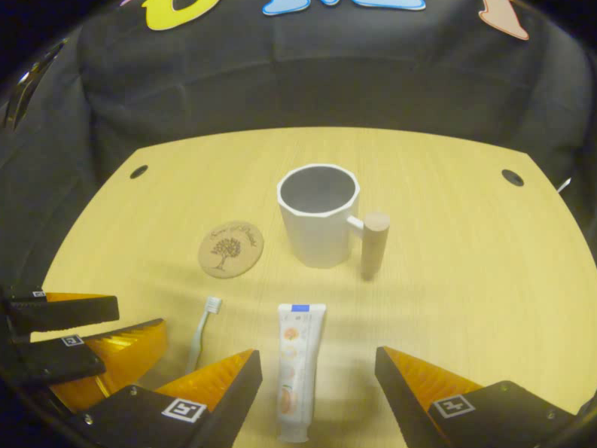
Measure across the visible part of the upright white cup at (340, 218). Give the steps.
Actual size: about 8.9 cm
Endpoints: (280, 208), (387, 227)
Size in pixels = sqrt((387 - 280)^2 + (227 - 208)^2) = 109 px
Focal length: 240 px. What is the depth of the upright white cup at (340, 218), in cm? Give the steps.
Depth = focal length * actual size / size in pixels = 240 * 8.9 / 109 = 19.6 cm
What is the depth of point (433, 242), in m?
0.28
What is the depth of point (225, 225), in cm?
31.3
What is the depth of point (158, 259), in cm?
28.6
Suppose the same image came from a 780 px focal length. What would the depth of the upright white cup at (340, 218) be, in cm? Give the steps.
Depth = focal length * actual size / size in pixels = 780 * 8.9 / 109 = 63.7 cm
